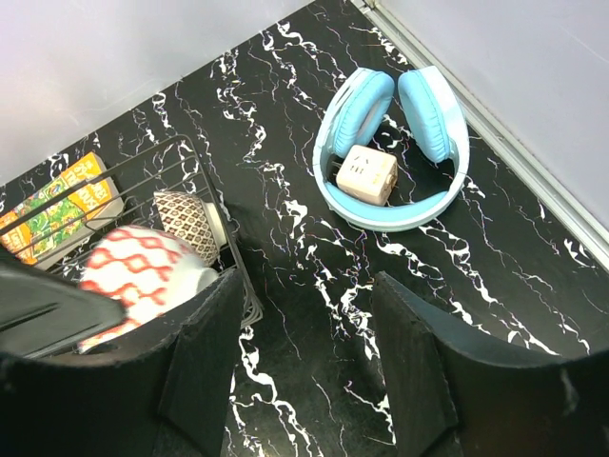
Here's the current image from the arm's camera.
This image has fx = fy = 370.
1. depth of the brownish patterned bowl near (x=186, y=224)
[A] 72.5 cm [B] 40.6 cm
[B]
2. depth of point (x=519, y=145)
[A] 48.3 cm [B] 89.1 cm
[A]
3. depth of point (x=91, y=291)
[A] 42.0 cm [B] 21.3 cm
[B]
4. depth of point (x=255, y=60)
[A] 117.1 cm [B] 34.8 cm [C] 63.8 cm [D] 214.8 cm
[C]
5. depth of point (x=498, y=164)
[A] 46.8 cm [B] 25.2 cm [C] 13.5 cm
[A]
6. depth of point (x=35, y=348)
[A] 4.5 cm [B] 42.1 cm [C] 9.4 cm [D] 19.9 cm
[D]
